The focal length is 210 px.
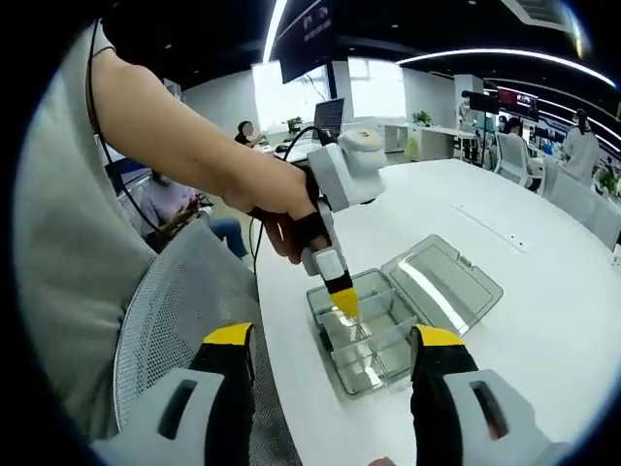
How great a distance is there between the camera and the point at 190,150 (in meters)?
0.14

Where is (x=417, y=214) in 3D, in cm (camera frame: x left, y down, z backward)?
(-25.3, -6.2, -52.6)

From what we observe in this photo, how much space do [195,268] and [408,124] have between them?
14.484 ft

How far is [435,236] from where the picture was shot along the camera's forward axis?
1.035ft

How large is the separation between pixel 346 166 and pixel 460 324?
0.756 feet

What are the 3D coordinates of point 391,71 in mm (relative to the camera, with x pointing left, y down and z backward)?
(-1521, -3856, -3437)

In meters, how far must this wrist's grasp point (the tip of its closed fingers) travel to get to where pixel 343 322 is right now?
0.17

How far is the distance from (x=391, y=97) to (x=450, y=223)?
4779 mm

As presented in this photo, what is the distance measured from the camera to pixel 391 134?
4.07m

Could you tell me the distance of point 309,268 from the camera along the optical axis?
0.705 feet

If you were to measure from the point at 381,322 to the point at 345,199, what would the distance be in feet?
0.64

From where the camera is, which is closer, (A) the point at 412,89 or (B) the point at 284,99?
(B) the point at 284,99

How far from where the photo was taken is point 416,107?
155.64 inches

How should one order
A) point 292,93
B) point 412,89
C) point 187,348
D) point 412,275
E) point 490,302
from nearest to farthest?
point 187,348 → point 490,302 → point 412,275 → point 292,93 → point 412,89

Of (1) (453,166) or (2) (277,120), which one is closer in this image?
(1) (453,166)

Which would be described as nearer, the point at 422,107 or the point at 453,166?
the point at 453,166

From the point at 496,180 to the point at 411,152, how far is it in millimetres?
3223

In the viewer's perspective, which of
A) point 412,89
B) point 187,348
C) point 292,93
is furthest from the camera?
point 412,89

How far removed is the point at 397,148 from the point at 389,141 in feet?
0.86

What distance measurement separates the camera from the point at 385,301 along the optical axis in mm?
271

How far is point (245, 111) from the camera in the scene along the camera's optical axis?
3157 mm

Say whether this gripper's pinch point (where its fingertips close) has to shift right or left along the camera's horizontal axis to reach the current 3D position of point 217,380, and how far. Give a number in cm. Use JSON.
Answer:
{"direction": "left", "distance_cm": 5.2}

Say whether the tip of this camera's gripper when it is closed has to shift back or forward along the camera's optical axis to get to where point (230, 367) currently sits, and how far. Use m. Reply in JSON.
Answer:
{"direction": "back", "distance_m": 0.063}

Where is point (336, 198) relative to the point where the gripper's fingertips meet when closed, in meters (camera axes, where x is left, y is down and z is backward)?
(0.002, -0.089, -0.052)

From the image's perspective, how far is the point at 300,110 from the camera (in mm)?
3366

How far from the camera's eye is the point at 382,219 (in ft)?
1.71

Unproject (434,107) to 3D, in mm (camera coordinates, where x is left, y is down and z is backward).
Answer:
(-2782, -3337, -3964)
